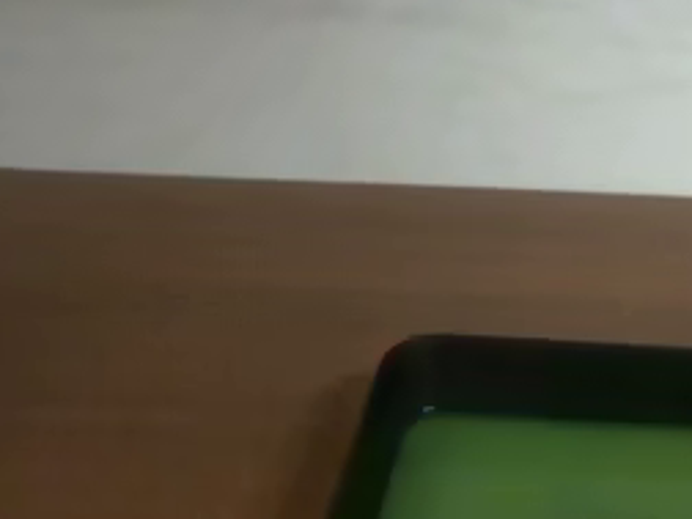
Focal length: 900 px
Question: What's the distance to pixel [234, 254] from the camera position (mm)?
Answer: About 560 millimetres from the camera.

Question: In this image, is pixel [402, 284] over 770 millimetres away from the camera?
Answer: No.

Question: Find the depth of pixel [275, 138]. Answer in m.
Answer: Around 0.656 metres.

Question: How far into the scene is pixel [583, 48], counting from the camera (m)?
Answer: Maybe 0.573 metres.

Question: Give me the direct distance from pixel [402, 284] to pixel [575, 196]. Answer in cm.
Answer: I get 16.7 centimetres.

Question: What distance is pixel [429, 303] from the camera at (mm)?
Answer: 490 millimetres or so.

